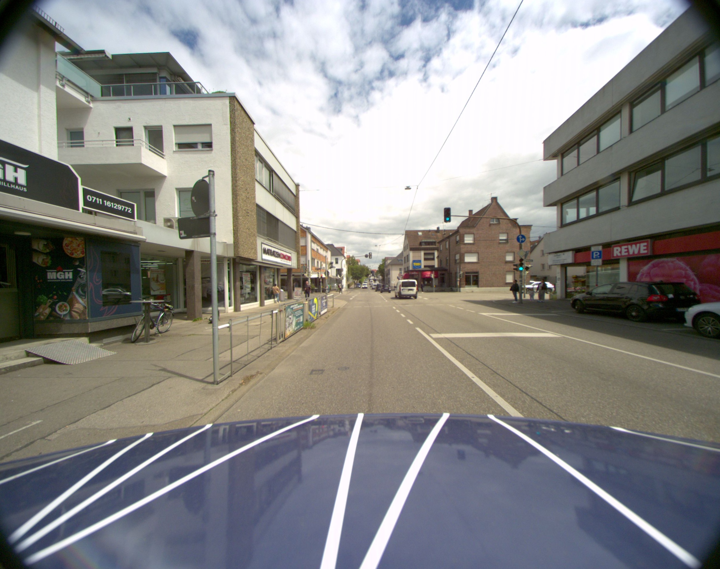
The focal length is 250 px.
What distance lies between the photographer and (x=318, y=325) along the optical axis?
10.3m

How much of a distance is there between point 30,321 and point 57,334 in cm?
60

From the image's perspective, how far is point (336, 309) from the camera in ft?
53.9

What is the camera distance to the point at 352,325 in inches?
406

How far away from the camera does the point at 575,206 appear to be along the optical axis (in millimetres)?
18572

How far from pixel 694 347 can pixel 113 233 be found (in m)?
14.7

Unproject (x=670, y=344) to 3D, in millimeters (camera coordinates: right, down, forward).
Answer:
(7815, 1454, 6386)

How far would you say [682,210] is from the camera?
10355 mm

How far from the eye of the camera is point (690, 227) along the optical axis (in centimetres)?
1011

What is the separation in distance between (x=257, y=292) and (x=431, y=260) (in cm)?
5103

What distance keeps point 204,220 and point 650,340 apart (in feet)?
35.9

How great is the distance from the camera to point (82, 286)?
5.79 metres

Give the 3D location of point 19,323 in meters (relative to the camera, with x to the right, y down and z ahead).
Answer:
(-7.73, 0.82, 5.71)

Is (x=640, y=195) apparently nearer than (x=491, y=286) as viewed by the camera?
Yes

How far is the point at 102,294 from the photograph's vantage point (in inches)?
246

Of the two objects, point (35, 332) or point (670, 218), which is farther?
point (670, 218)

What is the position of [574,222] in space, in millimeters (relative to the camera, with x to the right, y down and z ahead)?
(14640, -4461, 17343)

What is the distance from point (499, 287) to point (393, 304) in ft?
88.7

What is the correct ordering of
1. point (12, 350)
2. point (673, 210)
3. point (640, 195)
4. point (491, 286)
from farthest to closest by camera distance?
point (491, 286) > point (640, 195) > point (673, 210) > point (12, 350)

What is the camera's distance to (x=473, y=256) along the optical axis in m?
39.0

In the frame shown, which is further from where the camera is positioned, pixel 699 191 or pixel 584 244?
pixel 584 244

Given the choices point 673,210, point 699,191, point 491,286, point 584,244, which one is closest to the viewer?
point 699,191

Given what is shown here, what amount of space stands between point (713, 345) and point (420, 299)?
1770 cm
